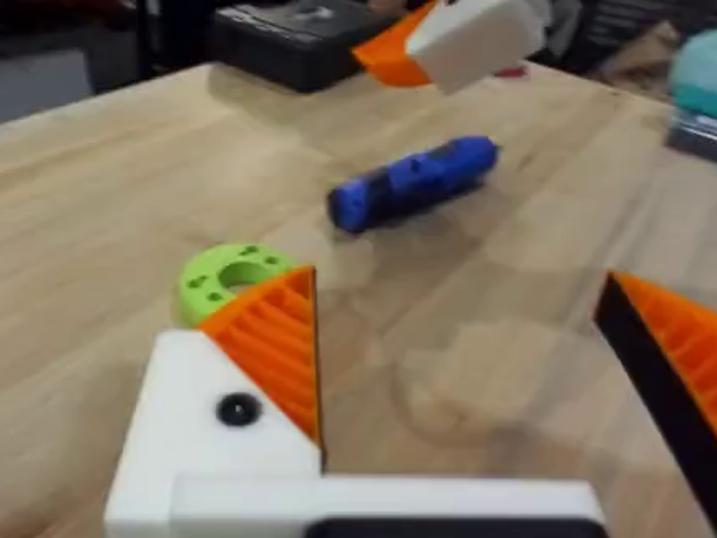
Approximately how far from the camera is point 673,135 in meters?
0.753

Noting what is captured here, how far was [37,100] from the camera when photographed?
1.410m

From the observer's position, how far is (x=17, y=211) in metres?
0.474

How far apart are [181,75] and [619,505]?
65.4 centimetres

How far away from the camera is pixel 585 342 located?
449 millimetres

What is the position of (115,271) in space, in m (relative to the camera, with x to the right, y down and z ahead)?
(-0.179, 0.002, 0.434)

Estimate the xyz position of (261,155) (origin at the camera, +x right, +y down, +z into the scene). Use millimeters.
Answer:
(-99, -115, 605)

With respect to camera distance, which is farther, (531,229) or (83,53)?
(83,53)

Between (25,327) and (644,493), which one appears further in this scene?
(25,327)

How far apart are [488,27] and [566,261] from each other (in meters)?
0.307

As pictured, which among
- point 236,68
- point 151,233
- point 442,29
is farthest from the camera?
point 236,68

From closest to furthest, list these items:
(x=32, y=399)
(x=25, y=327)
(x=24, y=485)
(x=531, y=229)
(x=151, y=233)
(x=24, y=485), (x=32, y=399), (x=25, y=327), (x=151, y=233), (x=531, y=229)

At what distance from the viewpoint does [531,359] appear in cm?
42.6

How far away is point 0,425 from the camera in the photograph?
319 mm

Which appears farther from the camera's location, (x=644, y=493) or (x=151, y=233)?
(x=151, y=233)

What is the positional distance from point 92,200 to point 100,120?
0.513 ft

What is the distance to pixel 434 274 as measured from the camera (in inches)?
19.15

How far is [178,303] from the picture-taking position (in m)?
0.418

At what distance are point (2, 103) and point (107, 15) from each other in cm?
207.9

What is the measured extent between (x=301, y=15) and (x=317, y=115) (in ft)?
0.606

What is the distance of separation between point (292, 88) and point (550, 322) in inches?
17.50

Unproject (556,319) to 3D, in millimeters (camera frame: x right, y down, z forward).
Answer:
(148, 38, 465)

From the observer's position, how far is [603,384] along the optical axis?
0.417 meters
